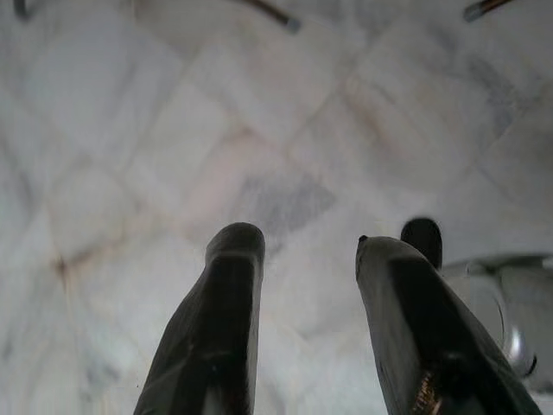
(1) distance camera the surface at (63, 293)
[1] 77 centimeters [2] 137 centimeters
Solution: [1] 77 centimeters
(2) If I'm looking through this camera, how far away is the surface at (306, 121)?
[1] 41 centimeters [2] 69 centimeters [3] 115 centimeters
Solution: [2] 69 centimeters
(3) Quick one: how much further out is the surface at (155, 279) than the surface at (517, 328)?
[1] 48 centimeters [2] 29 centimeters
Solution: [1] 48 centimeters
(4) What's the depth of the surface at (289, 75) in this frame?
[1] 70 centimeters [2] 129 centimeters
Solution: [1] 70 centimeters
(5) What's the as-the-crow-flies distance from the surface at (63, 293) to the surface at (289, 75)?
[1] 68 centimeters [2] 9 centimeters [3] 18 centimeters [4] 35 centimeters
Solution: [1] 68 centimeters
